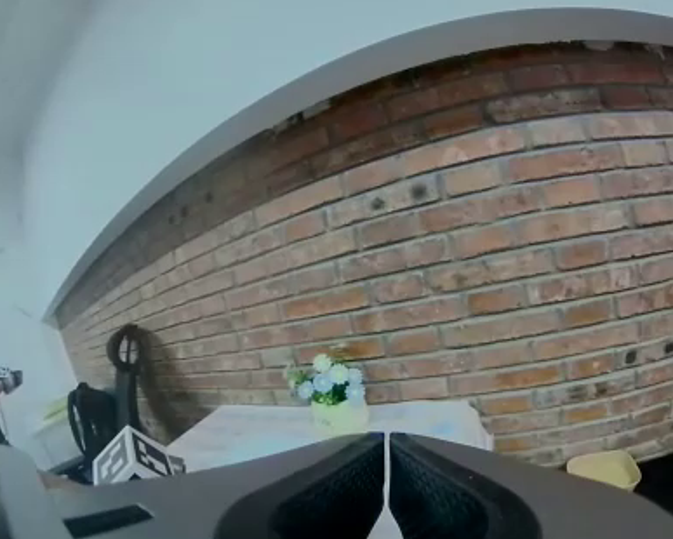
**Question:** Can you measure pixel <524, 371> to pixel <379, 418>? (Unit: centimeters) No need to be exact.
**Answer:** 33 centimeters.

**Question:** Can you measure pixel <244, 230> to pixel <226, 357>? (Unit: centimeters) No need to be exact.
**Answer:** 38 centimeters.

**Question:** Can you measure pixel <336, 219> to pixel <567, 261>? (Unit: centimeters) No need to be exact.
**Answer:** 47 centimeters.

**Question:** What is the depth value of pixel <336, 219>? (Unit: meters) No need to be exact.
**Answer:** 0.56 meters.

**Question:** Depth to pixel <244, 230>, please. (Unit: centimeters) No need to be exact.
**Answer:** 68 centimeters.

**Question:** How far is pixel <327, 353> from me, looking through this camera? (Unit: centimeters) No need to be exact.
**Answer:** 61 centimeters.

